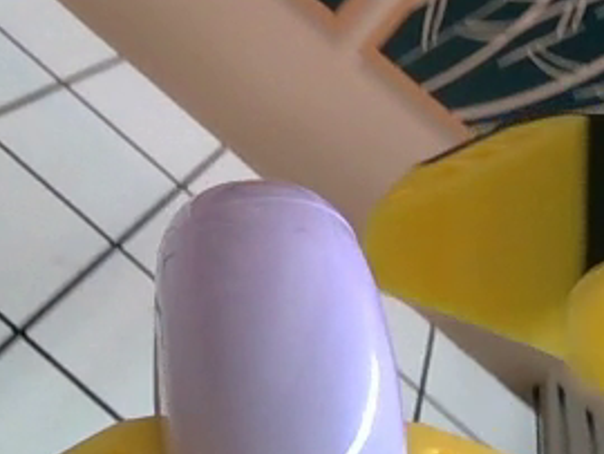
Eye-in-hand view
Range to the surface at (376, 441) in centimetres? 7 centimetres.
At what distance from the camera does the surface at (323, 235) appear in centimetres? 8 centimetres.
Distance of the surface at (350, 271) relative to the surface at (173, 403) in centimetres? 2 centimetres.
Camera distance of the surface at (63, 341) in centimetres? 39 centimetres.
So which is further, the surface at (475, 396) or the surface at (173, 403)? The surface at (475, 396).
